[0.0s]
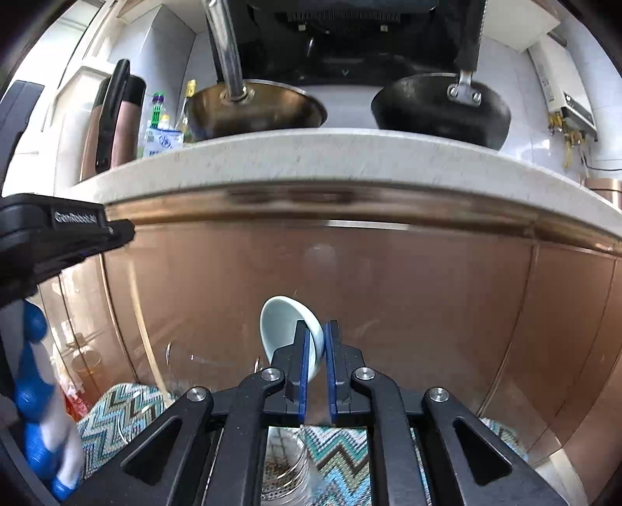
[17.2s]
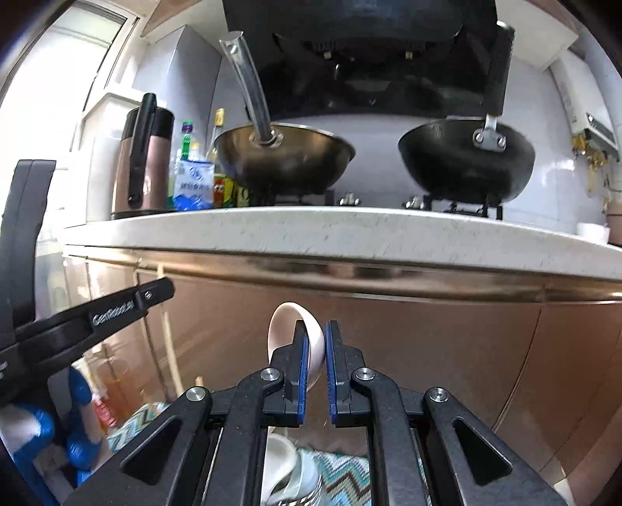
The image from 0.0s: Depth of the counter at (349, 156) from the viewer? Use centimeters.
18.0
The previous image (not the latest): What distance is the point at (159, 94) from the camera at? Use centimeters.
41.7
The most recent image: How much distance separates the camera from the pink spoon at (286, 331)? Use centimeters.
14.4
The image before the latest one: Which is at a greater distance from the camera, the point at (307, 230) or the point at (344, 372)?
point at (307, 230)
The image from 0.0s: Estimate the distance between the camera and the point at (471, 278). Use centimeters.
19.9
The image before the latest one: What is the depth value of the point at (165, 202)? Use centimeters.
21.4
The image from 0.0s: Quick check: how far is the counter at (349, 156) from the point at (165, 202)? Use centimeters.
19.3
